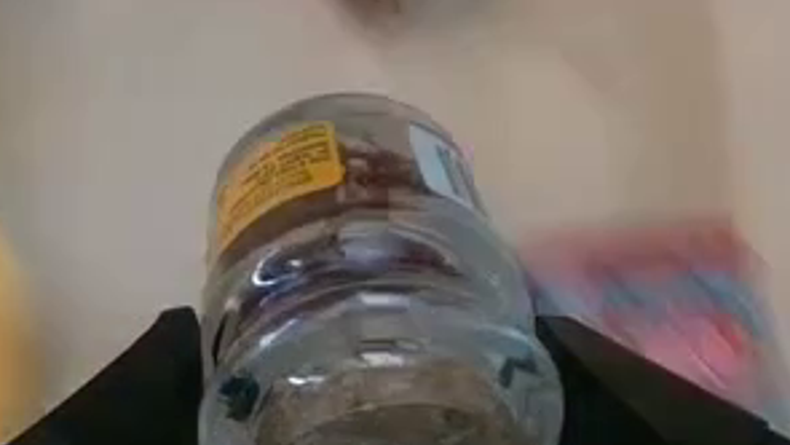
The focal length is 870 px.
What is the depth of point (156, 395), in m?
0.08
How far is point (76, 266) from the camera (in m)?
0.27
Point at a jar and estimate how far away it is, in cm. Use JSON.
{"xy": [381, 408], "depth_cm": 8.0}
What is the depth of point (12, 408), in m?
0.25
